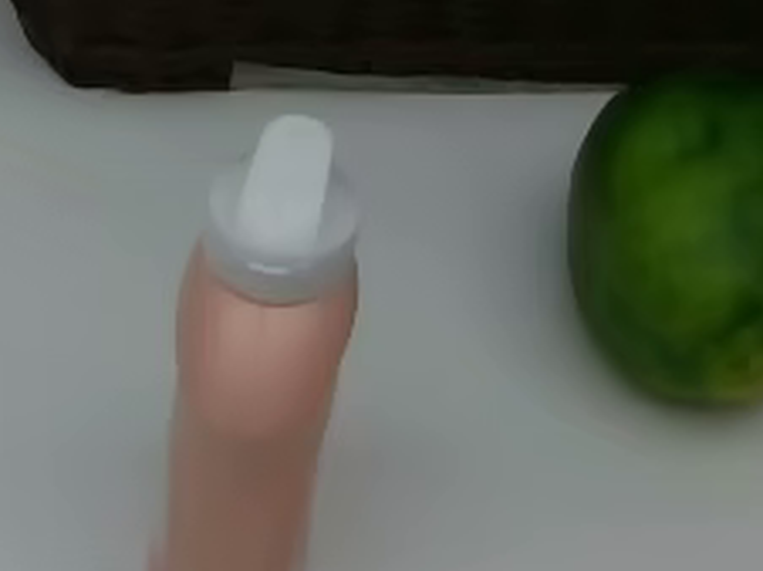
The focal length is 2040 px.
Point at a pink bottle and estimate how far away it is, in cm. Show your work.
Position in the image: (244, 407)
Edge pixels: (178, 370), (333, 401)
Size in pixels = sqrt((333 - 178)^2 + (401 - 370)^2) = 158 px
Physical size: about 2.9 cm
Depth = focal length * physical size / size in pixels = 2040 * 2.9 / 158 = 37.4 cm
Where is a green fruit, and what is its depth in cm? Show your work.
Position in the image: (710, 234)
Edge pixels: (712, 76), (712, 410)
Size in pixels = 410 - 76 = 334 px
Physical size: about 7.5 cm
Depth = focal length * physical size / size in pixels = 2040 * 7.5 / 334 = 45.8 cm
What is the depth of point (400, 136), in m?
0.530
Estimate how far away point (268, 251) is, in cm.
34.8
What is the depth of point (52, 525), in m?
0.451
